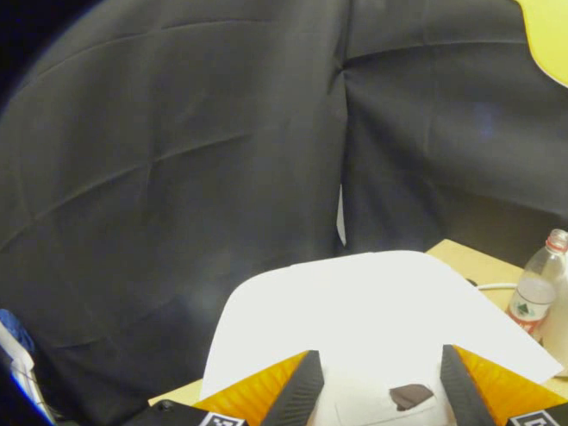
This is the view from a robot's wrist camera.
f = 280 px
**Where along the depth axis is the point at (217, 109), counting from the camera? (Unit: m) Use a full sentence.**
The point at (217, 109) appears at a camera distance of 0.540 meters.

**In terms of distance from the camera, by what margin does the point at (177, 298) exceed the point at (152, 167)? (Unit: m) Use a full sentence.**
The camera's distance to the point at (177, 298) is greater than its distance to the point at (152, 167) by 0.081 meters.

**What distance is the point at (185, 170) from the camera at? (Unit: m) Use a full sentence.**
The distance from the camera to the point at (185, 170) comes out to 0.555 meters.

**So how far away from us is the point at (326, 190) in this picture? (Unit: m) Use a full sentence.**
From the viewpoint of this photo, the point at (326, 190) is 0.660 meters away.

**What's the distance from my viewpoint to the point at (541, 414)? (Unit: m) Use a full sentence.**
The point at (541, 414) lies at roughly 0.033 meters from the camera.

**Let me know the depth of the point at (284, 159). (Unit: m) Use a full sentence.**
Relative to the camera, the point at (284, 159) sits at a depth of 0.613 meters.

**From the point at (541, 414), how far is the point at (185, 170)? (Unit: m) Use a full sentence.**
The distance of the point at (541, 414) from the point at (185, 170) is about 0.621 meters.

